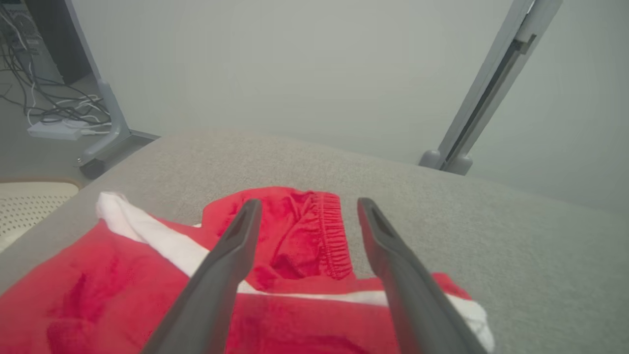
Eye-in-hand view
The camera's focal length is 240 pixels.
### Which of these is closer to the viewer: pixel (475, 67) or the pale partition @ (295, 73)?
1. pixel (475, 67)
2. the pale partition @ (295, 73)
1.

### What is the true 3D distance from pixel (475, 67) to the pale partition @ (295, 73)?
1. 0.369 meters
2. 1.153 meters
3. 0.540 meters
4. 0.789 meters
1.

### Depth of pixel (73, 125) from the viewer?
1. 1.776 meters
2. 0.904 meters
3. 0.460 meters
2.

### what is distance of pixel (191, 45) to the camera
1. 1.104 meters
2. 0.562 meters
2.

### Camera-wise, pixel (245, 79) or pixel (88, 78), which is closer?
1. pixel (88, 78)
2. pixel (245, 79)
2.

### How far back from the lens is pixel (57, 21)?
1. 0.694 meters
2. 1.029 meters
2.

